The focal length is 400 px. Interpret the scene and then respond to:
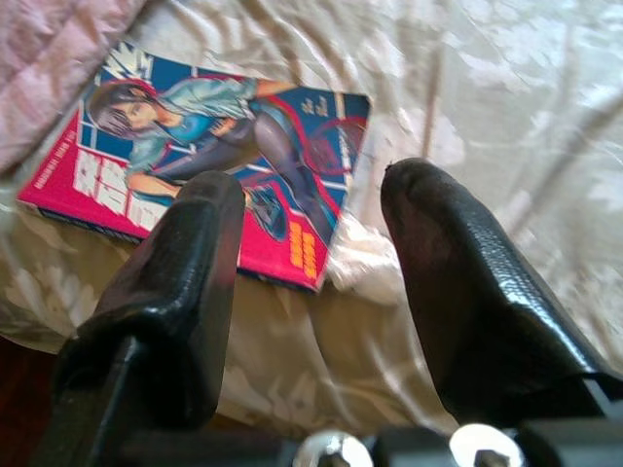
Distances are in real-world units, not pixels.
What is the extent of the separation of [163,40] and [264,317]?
9.77 inches

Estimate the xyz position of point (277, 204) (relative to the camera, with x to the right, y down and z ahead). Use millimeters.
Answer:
(-21, -15, 255)

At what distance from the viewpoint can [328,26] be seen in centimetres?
34.5

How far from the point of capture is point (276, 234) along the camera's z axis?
0.805 ft

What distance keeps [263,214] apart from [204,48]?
171mm

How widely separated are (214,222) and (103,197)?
22.2cm

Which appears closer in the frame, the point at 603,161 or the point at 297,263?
the point at 297,263

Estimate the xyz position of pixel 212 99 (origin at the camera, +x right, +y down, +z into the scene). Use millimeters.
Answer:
(-74, -97, 293)

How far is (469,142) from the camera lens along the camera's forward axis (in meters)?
0.295

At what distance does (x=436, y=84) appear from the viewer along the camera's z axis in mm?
320

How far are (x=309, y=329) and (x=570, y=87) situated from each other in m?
0.293

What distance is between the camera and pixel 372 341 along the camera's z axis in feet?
0.789

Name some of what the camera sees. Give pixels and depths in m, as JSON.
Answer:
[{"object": "magazine", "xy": [194, 145], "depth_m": 0.275}]

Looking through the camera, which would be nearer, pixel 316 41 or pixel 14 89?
pixel 14 89

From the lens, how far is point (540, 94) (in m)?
0.317

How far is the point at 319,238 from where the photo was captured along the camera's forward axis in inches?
9.62

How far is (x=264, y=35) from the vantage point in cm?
33.7
